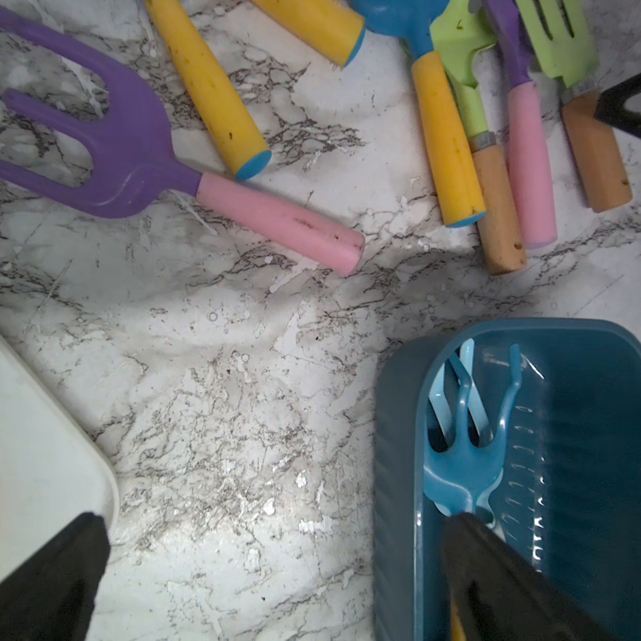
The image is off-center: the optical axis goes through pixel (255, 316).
Question: In mm, how far is the yellow handle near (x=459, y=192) from the fingertips along x, y and z, given camera axes x right, y down, z forward? Positive values mean it lies in that axis's positive direction from the fingertips.
Answer: 120, -130, 132

